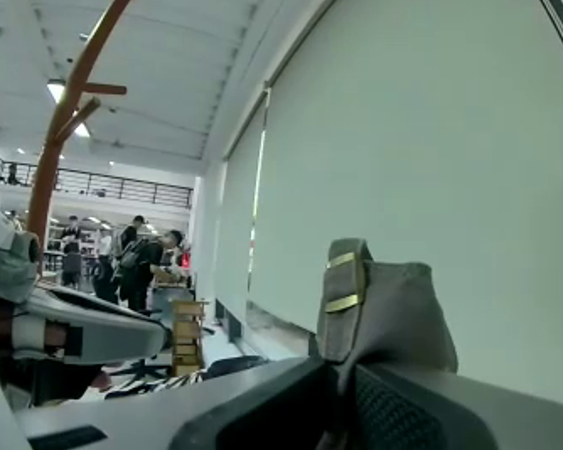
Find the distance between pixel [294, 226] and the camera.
1.14 m.
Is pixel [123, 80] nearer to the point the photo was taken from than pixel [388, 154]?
No.
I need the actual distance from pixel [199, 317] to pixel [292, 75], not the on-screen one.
2.57 m.
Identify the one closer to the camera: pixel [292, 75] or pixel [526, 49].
Pixel [526, 49].
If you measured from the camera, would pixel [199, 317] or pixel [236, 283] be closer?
Pixel [236, 283].
